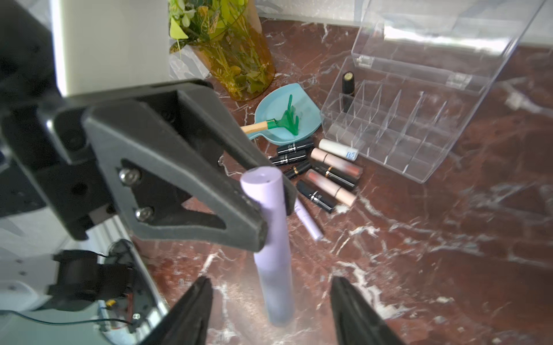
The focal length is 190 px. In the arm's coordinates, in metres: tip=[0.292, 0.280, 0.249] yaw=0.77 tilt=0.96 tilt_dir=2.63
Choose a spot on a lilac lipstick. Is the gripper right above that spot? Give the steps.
Lilac lipstick: at (276, 298)
Where the gripper would land: (271, 284)
Error right in the picture ≈ 0.002 m
Error up in the picture ≈ -0.006 m
Picture right, in the arm's axes = (cos(yaw), sin(yaw)) = (cos(0.77), sin(0.77)) = (0.718, 0.696)
Picture up, in the arm's axes = (-sin(yaw), cos(yaw)) = (-0.696, 0.718)
Move = error right × picture right + error up × picture up = 0.002 × (0.718, 0.696) + (-0.006) × (-0.696, 0.718) = (0.006, -0.003) m
Target = tip + move = (0.292, 0.280) + (0.006, -0.003) = (0.298, 0.277) m
Distance to move = √(0.006² + (-0.003)²) = 0.007 m
Lined up (within 0.02 m)? 0.007 < 0.02, so yes
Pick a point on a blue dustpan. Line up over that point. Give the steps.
Blue dustpan: at (269, 110)
Where the gripper would land: (271, 284)
Error right in the picture ≈ -0.099 m
Error up in the picture ≈ 0.330 m
Picture right, in the arm's axes = (cos(yaw), sin(yaw)) = (cos(0.77), sin(0.77)) = (0.718, 0.696)
Picture up, in the arm's axes = (-sin(yaw), cos(yaw)) = (-0.696, 0.718)
Move = error right × picture right + error up × picture up = -0.099 × (0.718, 0.696) + 0.330 × (-0.696, 0.718) = (-0.301, 0.168) m
Target = tip + move = (0.292, 0.280) + (-0.301, 0.168) = (-0.009, 0.448) m
Distance to move = √((-0.301)² + 0.168²) = 0.345 m
Lined up before moving (within 0.02 m)? 0.345 ≥ 0.02, so no
